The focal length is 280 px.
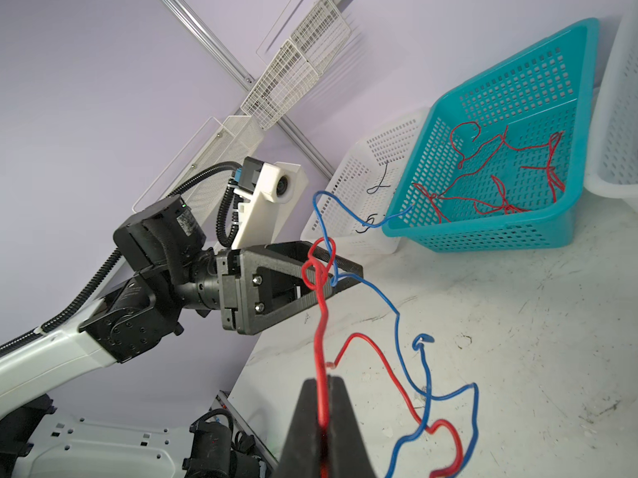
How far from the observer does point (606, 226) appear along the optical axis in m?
0.336

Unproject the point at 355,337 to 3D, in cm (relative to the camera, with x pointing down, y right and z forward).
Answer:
(17.1, 6.8, 52.7)

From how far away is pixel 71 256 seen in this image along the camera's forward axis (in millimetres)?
613

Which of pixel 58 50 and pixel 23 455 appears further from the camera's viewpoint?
pixel 58 50

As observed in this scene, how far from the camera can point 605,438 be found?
9.84 inches

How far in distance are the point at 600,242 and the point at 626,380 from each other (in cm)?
14.8

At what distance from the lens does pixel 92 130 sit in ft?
2.107

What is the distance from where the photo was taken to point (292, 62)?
696 millimetres

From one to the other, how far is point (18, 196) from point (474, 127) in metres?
0.945

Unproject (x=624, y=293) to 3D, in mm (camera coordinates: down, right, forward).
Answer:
(53, 320, 293)

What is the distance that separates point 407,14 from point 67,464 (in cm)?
84.4

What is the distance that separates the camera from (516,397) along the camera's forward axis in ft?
1.017

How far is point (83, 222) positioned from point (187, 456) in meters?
0.511

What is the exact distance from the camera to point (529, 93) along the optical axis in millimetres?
492

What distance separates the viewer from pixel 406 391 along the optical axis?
1.314 ft

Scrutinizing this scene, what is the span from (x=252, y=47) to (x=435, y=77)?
48.9 centimetres

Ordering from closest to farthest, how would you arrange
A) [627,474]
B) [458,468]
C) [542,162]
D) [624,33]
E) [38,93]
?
[627,474] → [458,468] → [624,33] → [542,162] → [38,93]

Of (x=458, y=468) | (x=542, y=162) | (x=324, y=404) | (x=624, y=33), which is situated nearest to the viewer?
(x=324, y=404)

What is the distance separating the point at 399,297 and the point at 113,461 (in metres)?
0.475

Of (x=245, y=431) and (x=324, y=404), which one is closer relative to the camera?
(x=324, y=404)

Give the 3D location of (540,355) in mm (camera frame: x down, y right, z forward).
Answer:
(122, 248, 314)

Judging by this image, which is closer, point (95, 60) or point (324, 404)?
point (324, 404)

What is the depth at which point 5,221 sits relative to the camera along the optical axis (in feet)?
1.832
